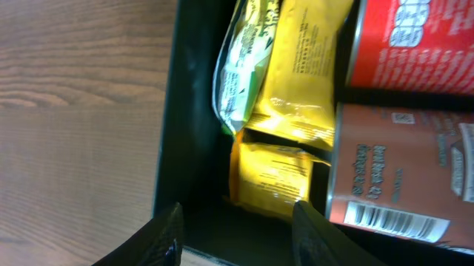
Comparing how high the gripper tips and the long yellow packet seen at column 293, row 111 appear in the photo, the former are lower.
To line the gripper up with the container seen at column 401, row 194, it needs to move 7 cm to the right.
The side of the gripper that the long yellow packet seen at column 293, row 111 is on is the right.
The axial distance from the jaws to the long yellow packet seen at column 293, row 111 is 8 cm.
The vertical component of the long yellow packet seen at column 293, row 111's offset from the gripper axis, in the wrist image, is 2 cm up.
